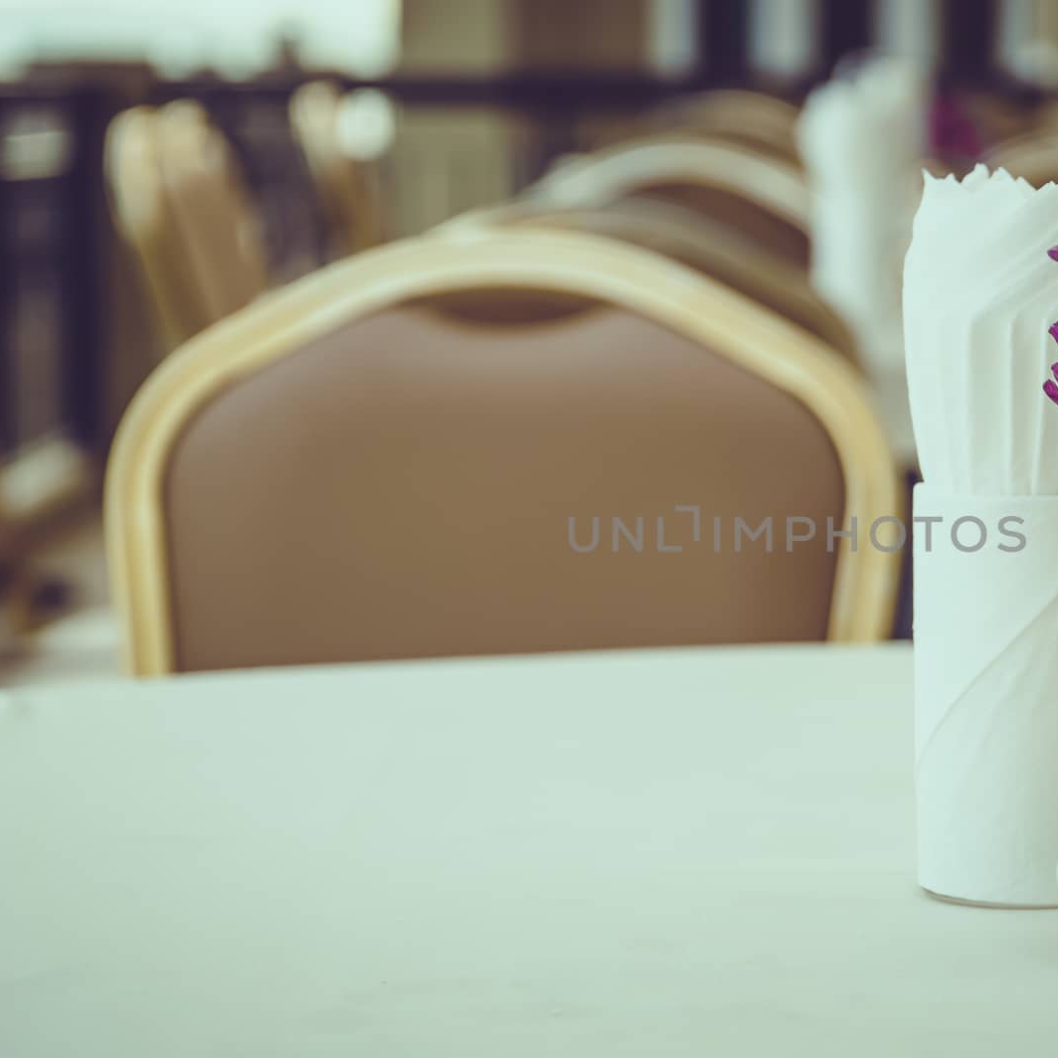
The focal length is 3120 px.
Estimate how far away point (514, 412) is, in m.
1.627
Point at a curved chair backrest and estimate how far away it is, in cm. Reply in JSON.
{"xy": [495, 466], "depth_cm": 161.9}
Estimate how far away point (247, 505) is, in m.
1.607
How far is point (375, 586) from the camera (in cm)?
161.5
